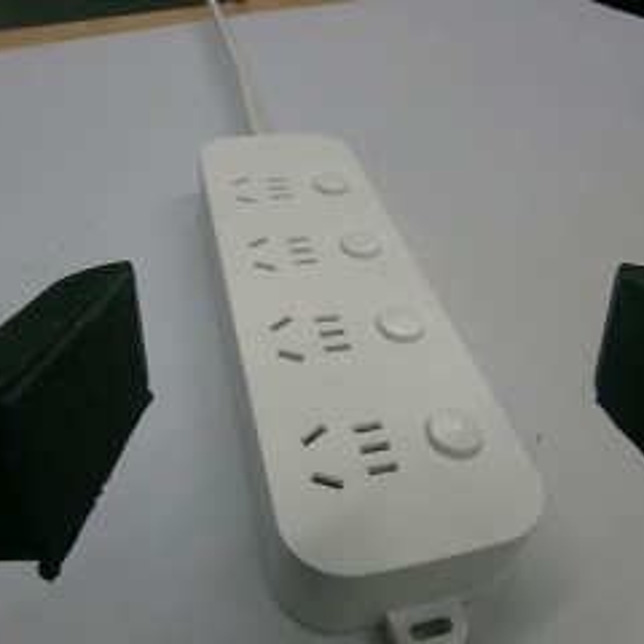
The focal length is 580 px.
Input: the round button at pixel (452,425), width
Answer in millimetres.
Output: 14 mm
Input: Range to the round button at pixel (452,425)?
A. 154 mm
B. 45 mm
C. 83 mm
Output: A
